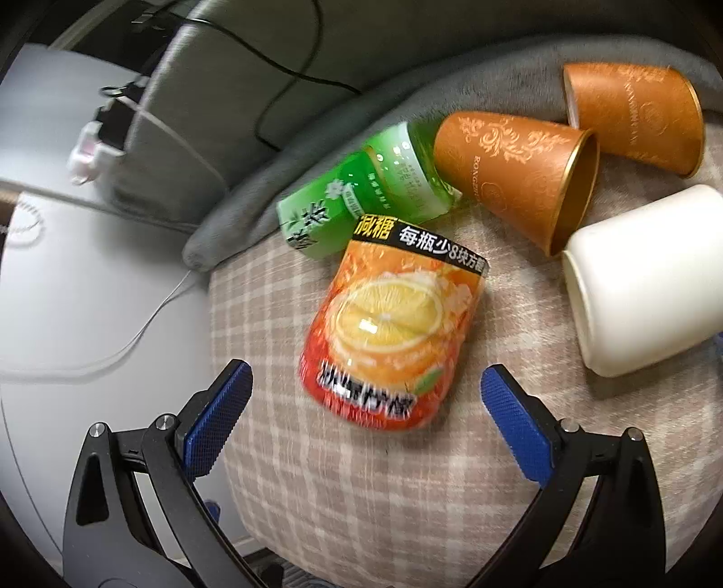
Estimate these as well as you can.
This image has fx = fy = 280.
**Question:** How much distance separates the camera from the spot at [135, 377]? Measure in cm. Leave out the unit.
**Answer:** 30.2

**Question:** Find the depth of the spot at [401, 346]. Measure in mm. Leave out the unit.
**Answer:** 114

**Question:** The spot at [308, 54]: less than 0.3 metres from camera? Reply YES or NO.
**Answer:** YES.

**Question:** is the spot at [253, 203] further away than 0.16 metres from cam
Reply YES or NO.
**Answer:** YES.

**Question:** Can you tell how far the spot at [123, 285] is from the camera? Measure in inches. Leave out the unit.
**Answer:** 12.4

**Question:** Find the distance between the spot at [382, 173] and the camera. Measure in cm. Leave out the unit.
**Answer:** 14.6

